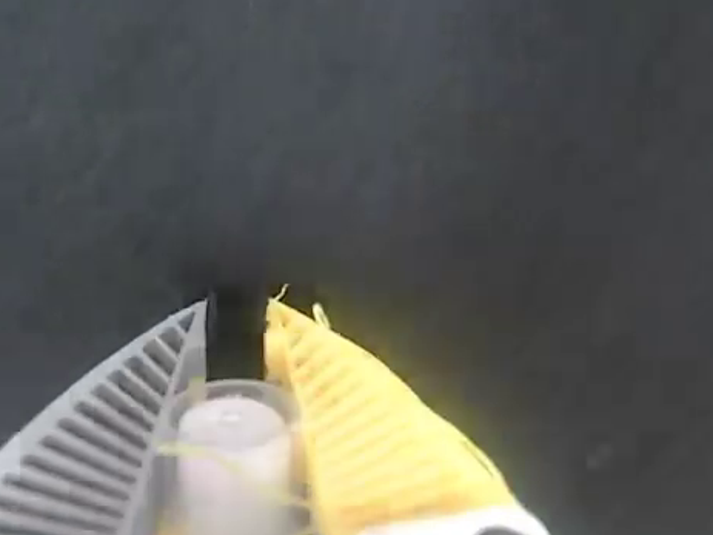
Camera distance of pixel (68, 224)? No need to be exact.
Roughly 10 cm.
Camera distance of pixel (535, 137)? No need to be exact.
Roughly 11 cm.
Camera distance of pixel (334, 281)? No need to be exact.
Roughly 12 cm.
